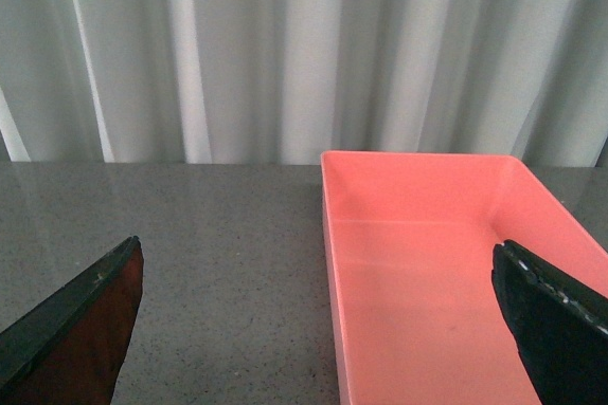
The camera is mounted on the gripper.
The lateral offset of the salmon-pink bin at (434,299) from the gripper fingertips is 16.2 centimeters right.
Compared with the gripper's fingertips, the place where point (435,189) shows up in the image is higher.
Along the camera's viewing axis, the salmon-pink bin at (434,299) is 45.1 centimeters out.
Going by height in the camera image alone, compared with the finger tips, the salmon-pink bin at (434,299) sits lower.
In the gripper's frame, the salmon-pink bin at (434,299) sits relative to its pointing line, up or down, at 29.0 centimeters down.
